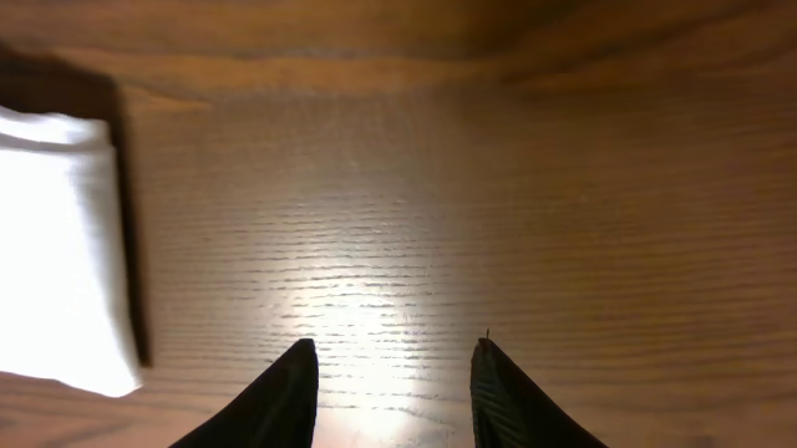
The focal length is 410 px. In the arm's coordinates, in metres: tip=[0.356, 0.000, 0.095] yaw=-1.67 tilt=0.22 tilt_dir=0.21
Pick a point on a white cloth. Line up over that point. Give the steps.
White cloth: pixel (65, 319)
Spot straight below the gripper: (410, 246)
Offset right in the picture ≈ -0.186 m
Offset up in the picture ≈ -0.045 m
Picture right, in the arm's axes = (cos(yaw), sin(yaw)) = (cos(-1.67), sin(-1.67)) = (-0.099, -0.995)
Picture up, in the arm's axes = (-sin(yaw), cos(yaw)) = (0.995, -0.099)
Move = offset right * picture right + offset up * picture up = -0.186 * (-0.099, -0.995) + (-0.045) * (0.995, -0.099) = (-0.026, 0.190) m
New position = tip + move = (0.356, 0.000) + (-0.026, 0.190) = (0.330, 0.190) m
Distance to move = sqrt((-0.026)^2 + 0.190^2) = 0.192 m
Lined up already (within 0.02 m)? 0.192 >= 0.02, so no
